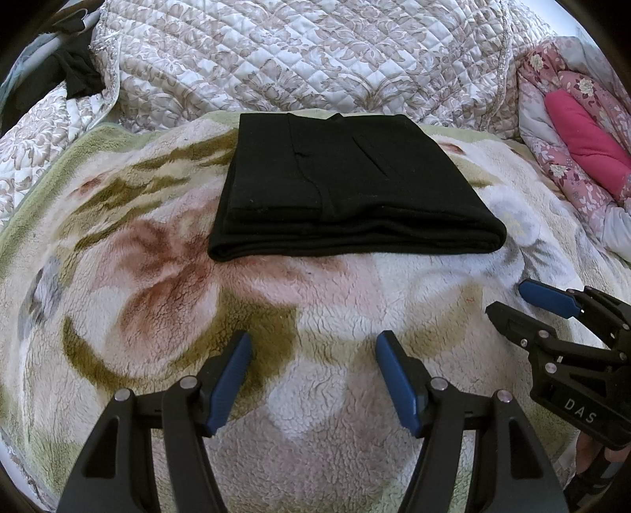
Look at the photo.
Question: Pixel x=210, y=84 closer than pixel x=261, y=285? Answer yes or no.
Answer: No

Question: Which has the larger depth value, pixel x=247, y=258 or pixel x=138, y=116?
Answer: Pixel x=138, y=116

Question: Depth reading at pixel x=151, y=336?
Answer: Approx. 12.0cm

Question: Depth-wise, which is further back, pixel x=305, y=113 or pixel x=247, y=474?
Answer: Pixel x=305, y=113

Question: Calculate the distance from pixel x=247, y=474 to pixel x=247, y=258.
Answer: Approx. 12.1cm

